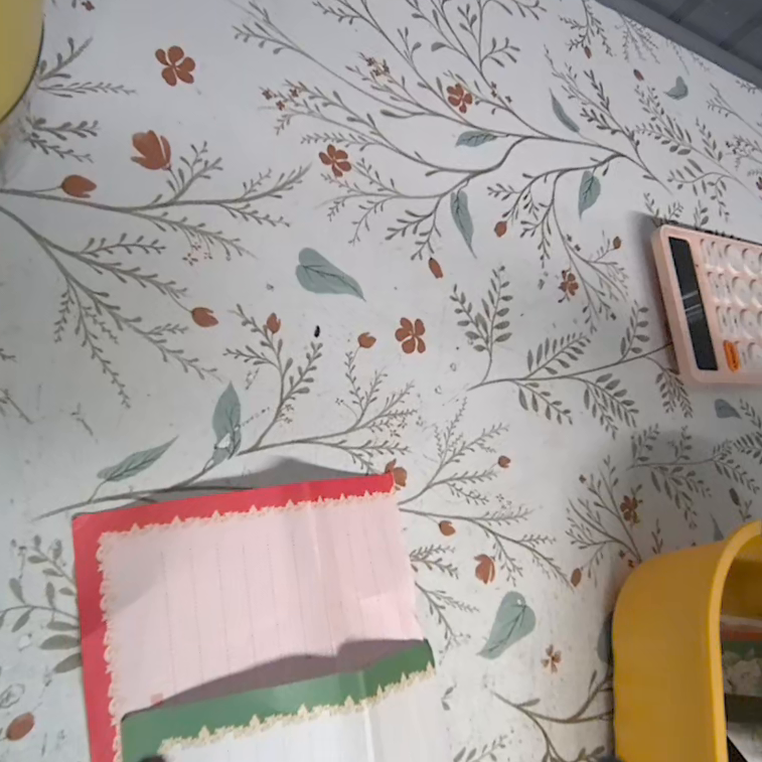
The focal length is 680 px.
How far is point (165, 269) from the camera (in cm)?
25.2
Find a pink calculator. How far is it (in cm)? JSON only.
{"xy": [736, 309], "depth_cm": 39.3}
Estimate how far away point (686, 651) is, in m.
0.254
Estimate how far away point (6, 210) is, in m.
0.230
